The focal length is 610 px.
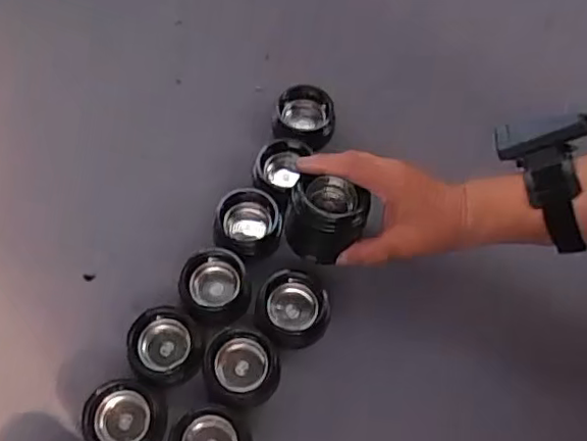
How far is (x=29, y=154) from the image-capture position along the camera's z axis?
77.3cm

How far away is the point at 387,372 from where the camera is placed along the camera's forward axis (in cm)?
57.3

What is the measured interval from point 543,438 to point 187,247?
0.491 meters

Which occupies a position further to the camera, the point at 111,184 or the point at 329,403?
the point at 111,184

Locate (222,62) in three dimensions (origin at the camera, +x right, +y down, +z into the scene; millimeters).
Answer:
(-89, -198, 760)

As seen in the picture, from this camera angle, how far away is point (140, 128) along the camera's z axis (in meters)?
0.793

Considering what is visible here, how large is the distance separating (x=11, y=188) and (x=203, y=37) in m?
0.314

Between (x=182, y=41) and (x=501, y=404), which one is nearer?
(x=501, y=404)

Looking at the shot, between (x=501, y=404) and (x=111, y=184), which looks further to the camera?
(x=111, y=184)

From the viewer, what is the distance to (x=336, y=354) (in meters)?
0.568

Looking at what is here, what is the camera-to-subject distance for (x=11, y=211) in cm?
77.2

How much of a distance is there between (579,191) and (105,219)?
58.5 centimetres

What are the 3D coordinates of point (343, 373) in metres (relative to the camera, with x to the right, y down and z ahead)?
(0.047, 0.142, 0.567)

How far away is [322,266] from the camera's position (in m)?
0.559

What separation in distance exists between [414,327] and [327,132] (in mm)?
233

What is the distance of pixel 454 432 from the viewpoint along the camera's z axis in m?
0.568

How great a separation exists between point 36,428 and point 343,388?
0.275 m

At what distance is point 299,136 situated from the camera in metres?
0.655

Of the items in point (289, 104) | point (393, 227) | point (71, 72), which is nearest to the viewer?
point (393, 227)

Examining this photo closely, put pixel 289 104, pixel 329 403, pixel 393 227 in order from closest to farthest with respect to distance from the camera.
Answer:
pixel 393 227 < pixel 329 403 < pixel 289 104

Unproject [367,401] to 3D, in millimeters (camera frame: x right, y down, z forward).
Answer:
(69, 168, 569)

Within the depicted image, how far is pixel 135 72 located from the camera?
30.02 inches

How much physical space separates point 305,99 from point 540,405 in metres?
0.387
